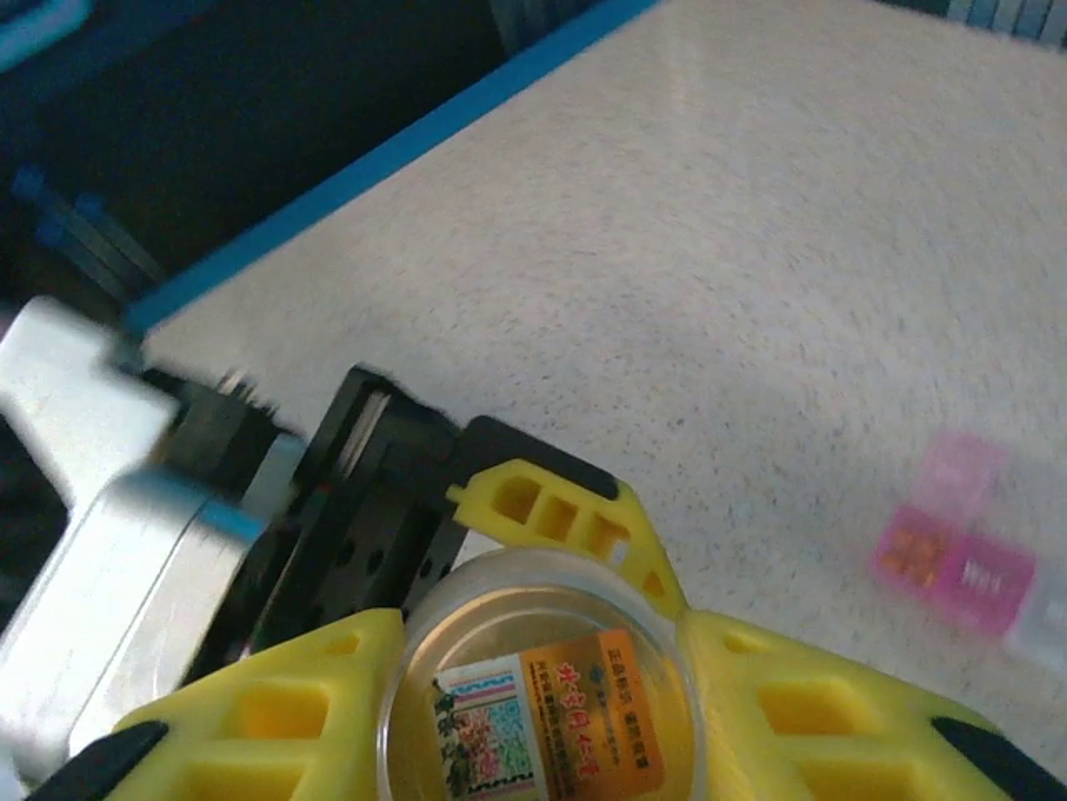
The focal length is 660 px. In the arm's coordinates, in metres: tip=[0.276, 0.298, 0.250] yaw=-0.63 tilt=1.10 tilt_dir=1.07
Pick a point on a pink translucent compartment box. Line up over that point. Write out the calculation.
Pink translucent compartment box: pixel (954, 553)
Spot straight below the gripper: (545, 649)
Error right in the picture ≈ 0.135 m
Error up in the picture ≈ 0.090 m
Picture right, in the arm's axes = (cos(yaw), sin(yaw)) = (cos(-0.63), sin(-0.63)) = (0.808, -0.589)
Picture up, in the arm's axes = (-sin(yaw), cos(yaw)) = (0.589, 0.808)
Move = error right × picture right + error up × picture up = 0.135 × (0.808, -0.589) + 0.090 × (0.589, 0.808) = (0.162, -0.007) m
New position = tip + move = (0.276, 0.298) + (0.162, -0.007) = (0.438, 0.291) m
Length of the move = √(0.162² + (-0.007)²) = 0.162 m
Lined up to begin with (within 0.02 m)? 0.162 ≥ 0.02, so no
